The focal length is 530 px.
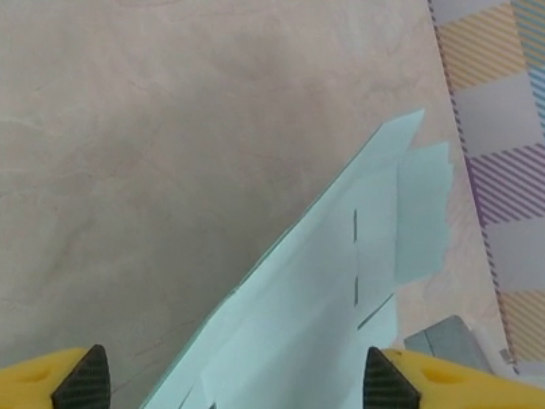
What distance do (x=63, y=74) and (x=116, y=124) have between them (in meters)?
0.030

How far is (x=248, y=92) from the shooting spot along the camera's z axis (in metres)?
0.299

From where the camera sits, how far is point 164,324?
0.222m

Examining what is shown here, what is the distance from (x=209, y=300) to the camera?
0.807 feet

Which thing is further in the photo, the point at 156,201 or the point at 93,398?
the point at 156,201

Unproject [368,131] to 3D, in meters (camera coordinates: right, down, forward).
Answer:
(0.075, -0.059, 0.424)

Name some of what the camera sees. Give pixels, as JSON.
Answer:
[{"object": "card", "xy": [334, 296]}]

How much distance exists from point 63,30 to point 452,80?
590 mm

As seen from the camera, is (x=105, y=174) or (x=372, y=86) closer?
(x=105, y=174)

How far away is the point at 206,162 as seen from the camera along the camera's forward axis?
0.260 meters

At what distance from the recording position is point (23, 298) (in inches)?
6.81

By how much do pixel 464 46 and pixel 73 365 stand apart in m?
0.696

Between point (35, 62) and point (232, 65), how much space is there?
12.3 cm

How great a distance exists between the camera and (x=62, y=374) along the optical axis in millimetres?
77

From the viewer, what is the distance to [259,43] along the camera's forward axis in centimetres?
31.6

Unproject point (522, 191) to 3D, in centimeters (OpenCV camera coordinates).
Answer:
(30.4, -1.6, 66.6)

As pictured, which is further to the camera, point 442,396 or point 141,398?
point 141,398

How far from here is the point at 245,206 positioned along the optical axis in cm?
27.9
